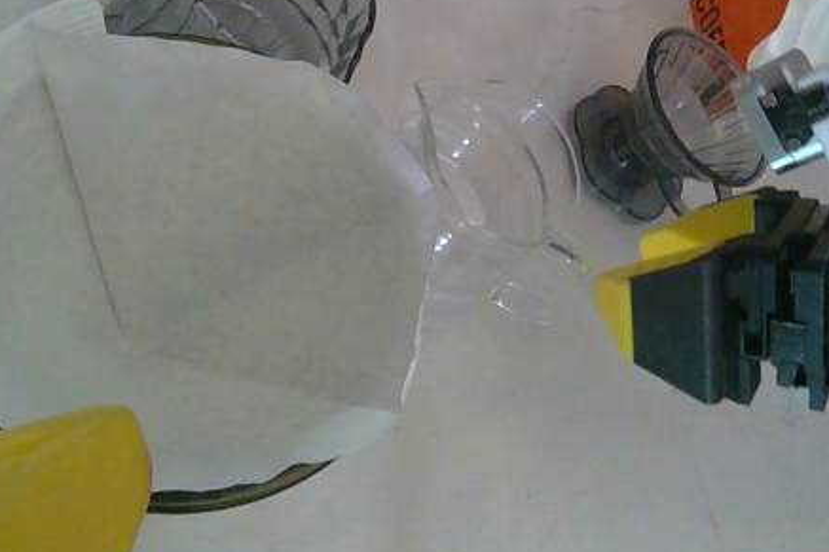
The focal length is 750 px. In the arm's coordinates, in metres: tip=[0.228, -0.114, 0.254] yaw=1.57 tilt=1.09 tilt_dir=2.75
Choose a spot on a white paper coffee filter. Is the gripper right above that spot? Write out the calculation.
White paper coffee filter: at (177, 264)
Spot straight below the gripper: (119, 537)
Error right in the picture ~ -0.021 m (measured parallel to the ground, though from here the point appears right of the landing spot)
Error up in the picture ~ 0.061 m
Picture right, in the arm's axes = (cos(yaw), sin(yaw)) = (cos(1.57), sin(1.57)) = (0.001, 1.000)
Picture up, in the arm's axes = (-sin(yaw), cos(yaw)) = (-1.000, 0.001)
Move = error right * picture right + error up * picture up = -0.021 * (0.001, 1.000) + 0.061 * (-1.000, 0.001) = (-0.061, -0.021) m
Goal = tip + move = (0.228, -0.114) + (-0.061, -0.021) = (0.167, -0.135) m
Length of the move = sqrt((-0.061)**2 + (-0.021)**2) = 0.065 m
Lined up (within 0.02 m)? 0.065 >= 0.02, so no
